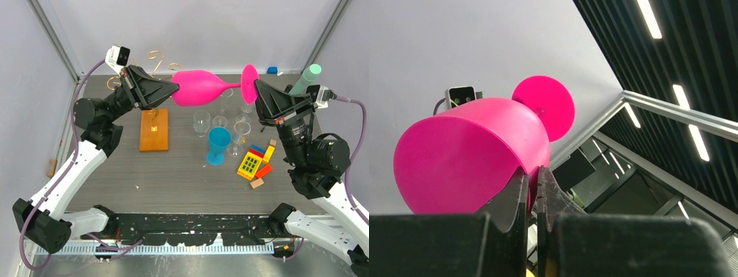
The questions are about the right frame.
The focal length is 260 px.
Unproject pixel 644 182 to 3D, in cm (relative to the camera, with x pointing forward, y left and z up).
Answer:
(490.9, -165.7, -81.5)

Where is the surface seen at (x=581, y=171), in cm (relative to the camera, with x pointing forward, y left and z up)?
(110.0, -11.4, -13.4)

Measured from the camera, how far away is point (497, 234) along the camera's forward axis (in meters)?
0.043

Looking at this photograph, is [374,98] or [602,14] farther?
[602,14]

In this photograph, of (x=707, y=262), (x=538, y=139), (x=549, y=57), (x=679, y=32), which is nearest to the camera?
(x=707, y=262)

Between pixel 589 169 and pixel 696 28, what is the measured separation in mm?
1607

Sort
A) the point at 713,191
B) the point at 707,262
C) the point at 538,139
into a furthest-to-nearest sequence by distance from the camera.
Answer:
the point at 713,191
the point at 538,139
the point at 707,262

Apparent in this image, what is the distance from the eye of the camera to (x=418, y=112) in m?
0.691

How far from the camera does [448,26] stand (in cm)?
65.4

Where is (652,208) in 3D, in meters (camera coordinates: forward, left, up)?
(4.623, -1.695, -1.205)

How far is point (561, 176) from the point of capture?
1.073m

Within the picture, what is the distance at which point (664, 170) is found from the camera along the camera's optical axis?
4.432 metres

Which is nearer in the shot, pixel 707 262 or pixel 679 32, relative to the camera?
pixel 707 262

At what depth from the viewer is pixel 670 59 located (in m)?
2.447

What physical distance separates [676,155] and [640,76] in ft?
4.574

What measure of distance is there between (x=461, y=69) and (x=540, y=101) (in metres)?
0.508

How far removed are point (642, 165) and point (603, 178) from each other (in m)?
0.878

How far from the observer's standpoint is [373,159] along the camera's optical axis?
2.238 feet

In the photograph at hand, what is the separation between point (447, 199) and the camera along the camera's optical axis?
16.1 centimetres

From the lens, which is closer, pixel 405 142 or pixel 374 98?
pixel 405 142

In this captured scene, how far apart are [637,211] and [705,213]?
3.779 feet

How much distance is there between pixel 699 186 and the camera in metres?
3.861

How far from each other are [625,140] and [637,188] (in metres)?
0.921
